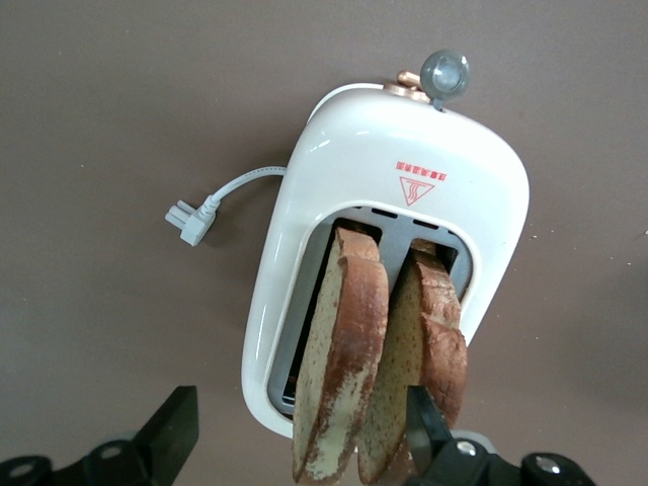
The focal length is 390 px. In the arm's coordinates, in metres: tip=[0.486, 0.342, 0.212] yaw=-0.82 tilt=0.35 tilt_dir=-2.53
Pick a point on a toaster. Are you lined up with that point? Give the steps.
Toaster: at (404, 151)
Spot straight below the gripper: (302, 395)
Offset right in the image ≈ 0.045 m
Offset up in the image ≈ 0.089 m
Image right, in the arm's axes = (cos(yaw), sin(yaw)) = (cos(-0.82), sin(-0.82)) = (0.682, -0.731)
Image up, in the arm's axes = (-sin(yaw), cos(yaw)) = (0.731, 0.682)
Move = offset right * image right + offset up * image up = 0.045 * (0.682, -0.731) + 0.089 * (0.731, 0.682) = (0.096, 0.028) m
Target = tip + move = (0.486, 0.342) + (0.096, 0.028) = (0.582, 0.370) m
Distance to move = sqrt(0.096^2 + 0.028^2) = 0.100 m
Lined up (within 0.02 m)? 0.100 >= 0.02, so no
